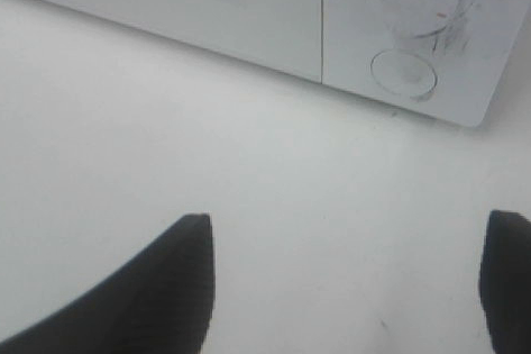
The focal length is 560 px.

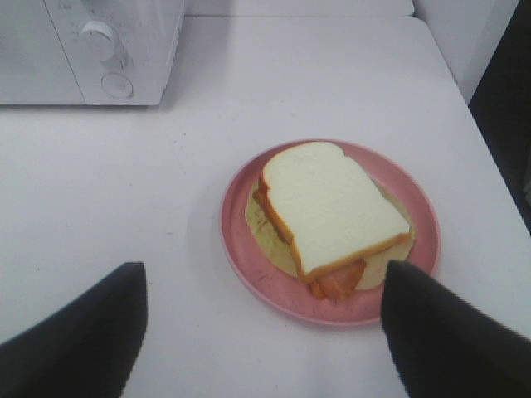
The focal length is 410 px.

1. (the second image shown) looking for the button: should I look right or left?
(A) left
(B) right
A
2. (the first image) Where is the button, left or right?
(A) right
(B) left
A
